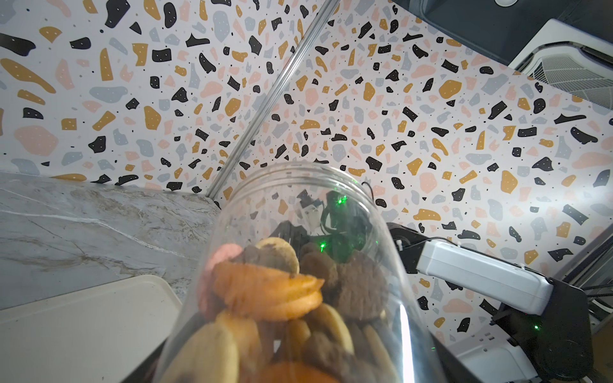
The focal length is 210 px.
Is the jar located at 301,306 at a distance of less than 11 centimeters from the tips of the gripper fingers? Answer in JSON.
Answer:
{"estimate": true}
